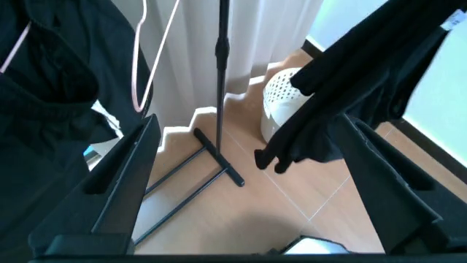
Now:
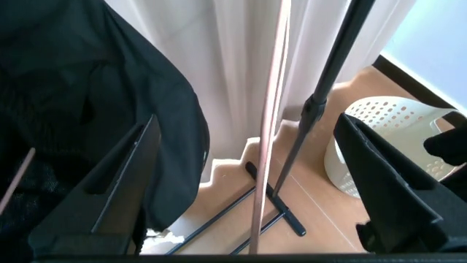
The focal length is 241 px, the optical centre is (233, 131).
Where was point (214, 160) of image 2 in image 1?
[165, 128]
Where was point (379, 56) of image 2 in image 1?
[306, 41]
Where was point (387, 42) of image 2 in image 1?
[310, 28]
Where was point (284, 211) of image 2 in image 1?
[226, 167]
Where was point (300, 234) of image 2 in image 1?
[240, 184]
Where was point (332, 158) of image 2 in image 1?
[264, 119]
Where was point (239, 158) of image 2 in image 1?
[188, 126]
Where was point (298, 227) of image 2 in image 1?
[238, 179]
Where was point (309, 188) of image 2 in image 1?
[248, 148]
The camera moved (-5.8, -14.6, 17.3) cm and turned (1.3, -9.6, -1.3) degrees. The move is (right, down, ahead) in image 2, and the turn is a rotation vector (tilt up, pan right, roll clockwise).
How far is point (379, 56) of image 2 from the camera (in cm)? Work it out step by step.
Match in image 1: (306, 41)
Lens distortion: small
Corrected for the turn = (306, 41) rotated by (-1.3, 9.6, 1.3) degrees = (354, 43)
Shift in x = 354 - 379 = -25 px
Pixels from centre = 354 - 233 = 121 px
Depth = (focal length × move right - pixels from centre × move ahead) / shift = (241 × (-5.8) - 121 × 17.3) / (-25) = (-1397.8 - 2093.3) / (-25) = -3491.1 / (-25) = 139.6 cm
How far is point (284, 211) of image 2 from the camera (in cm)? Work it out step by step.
Match in image 1: (226, 167)
Lens distortion: small
Corrected for the turn = (226, 167) rotated by (-1.3, 9.6, 1.3) degrees = (266, 173)
Shift in y = 173 - 211 = -38 px
Pixels from centre = 173 - 131 = 42 px
Depth = (focal length × move down - pixels from centre × move ahead) / shift = (241 × (-14.6) - 42 × 17.3) / (-38) = (-3518.6 - 726.6) / (-38) = -4245.2 / (-38) = 111.7 cm
